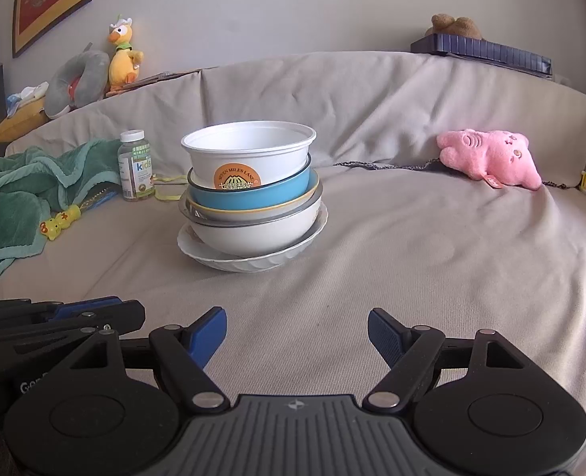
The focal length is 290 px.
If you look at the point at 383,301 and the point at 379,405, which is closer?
the point at 379,405

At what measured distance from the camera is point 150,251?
419 mm

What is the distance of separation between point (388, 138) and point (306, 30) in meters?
0.464

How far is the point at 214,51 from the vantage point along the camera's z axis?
0.816 meters

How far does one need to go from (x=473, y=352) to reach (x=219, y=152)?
251 millimetres

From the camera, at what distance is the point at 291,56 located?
612 millimetres

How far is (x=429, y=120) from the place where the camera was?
23.51 inches

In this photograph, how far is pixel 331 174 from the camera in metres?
0.599

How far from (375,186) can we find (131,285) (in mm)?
430

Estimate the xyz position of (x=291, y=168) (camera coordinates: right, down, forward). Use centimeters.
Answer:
(-0.1, -6.9, 29.2)

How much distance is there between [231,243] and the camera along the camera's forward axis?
12.04 inches

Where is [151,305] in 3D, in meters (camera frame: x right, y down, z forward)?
(-0.161, 0.076, 0.308)

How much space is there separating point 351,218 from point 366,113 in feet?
1.094

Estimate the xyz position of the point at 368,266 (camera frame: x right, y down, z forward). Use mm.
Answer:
(84, 32, 322)

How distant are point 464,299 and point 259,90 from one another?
620 millimetres

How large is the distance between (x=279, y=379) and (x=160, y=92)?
784 mm

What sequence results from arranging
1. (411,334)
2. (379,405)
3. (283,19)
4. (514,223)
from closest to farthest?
(379,405)
(411,334)
(514,223)
(283,19)

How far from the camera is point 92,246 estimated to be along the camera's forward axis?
45.9 centimetres

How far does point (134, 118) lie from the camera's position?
72.6 cm

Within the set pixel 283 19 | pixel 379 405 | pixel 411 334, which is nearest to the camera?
pixel 379 405

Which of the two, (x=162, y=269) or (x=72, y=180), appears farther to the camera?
(x=72, y=180)

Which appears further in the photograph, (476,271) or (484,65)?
(484,65)

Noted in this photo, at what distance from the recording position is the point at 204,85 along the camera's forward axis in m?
0.674
